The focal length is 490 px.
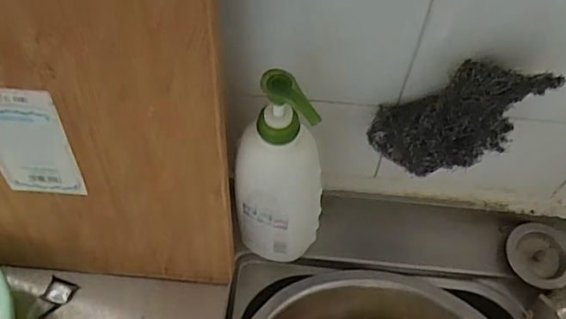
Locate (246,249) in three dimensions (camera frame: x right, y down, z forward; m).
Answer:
(-0.046, 0.113, 0.624)

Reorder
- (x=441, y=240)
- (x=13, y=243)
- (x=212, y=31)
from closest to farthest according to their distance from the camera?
(x=212, y=31) → (x=13, y=243) → (x=441, y=240)

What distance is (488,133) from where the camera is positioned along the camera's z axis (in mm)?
470

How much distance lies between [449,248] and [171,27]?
54.3cm

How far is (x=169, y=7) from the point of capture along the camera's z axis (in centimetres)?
33.9

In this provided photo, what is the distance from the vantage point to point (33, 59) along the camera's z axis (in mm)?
380

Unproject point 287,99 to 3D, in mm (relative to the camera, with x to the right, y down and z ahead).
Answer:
(4, -47, 390)

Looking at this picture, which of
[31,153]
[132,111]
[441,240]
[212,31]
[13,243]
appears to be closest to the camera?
[212,31]

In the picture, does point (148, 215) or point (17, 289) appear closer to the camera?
point (148, 215)

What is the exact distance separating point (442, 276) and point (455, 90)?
0.295m

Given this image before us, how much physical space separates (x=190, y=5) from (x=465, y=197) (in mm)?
448

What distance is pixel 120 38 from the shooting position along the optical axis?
1.186ft

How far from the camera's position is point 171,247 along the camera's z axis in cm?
56.1

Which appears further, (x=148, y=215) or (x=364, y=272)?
(x=364, y=272)

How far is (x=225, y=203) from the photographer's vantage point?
1.620ft

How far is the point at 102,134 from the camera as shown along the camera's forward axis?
433 mm

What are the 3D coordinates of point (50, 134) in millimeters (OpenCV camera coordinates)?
(-206, -22, 437)

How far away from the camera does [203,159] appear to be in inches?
17.43

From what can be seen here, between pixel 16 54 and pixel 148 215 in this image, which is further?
pixel 148 215

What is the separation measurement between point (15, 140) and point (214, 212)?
0.194 metres

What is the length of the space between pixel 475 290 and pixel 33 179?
53.3 cm

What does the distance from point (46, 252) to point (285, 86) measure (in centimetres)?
37.4

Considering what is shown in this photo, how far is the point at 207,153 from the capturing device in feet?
1.430
